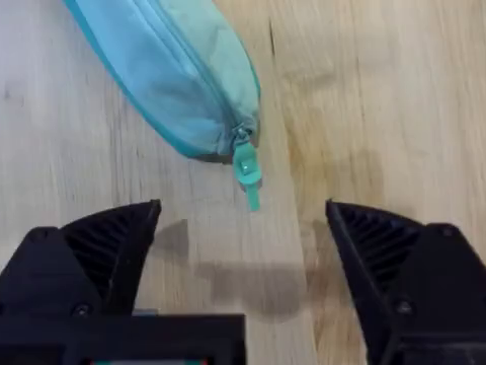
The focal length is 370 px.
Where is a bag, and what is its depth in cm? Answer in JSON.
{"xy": [165, 42], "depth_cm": 20.0}
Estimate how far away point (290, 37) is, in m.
0.299
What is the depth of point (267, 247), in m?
0.278
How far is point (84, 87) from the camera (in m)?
0.291
